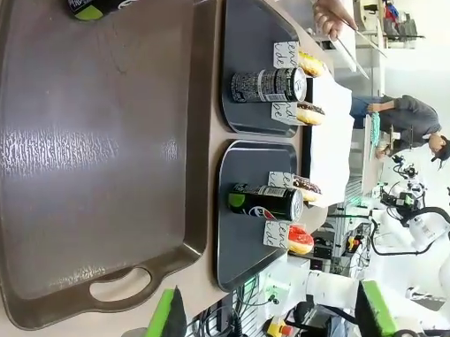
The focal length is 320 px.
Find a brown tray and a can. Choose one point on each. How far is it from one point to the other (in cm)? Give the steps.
Brown tray: at (96, 172), depth ≈ 29.8 cm
Can: at (285, 84), depth ≈ 43.6 cm
Difference in the image plane ≈ 24.3 cm
Depth difference = 43.6 - 29.8 = 13.8 cm
Total distance = sqrt(difference in the image plane^2 + depth difference^2) = sqrt(24.3^2 + 13.8^2) = 27.9 cm
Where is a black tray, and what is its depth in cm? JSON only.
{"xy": [247, 163], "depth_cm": 57.9}
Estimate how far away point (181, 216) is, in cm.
42.5
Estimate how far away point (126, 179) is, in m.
0.336
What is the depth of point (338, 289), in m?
1.003
